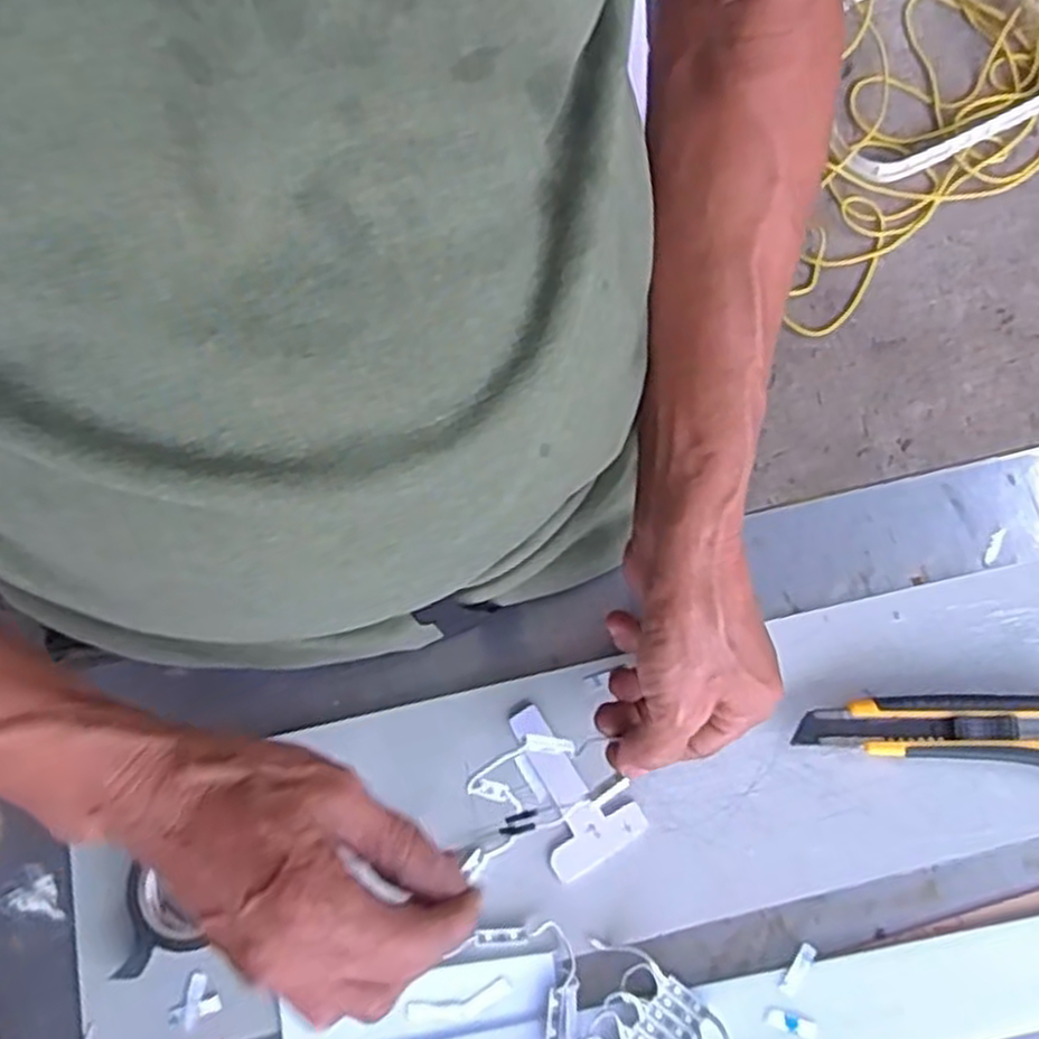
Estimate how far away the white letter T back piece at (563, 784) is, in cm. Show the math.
Opposite edges: (528, 704), (600, 866)
Actual size ~ 9.1 cm
Apparent size = sqrt((600 - 528)**2 + (866 - 704)**2) = 177 px
Focal length ~ 870 px
Distance = focal length * actual size / apparent size = 870 * 9.1 / 177 = 44.7 cm
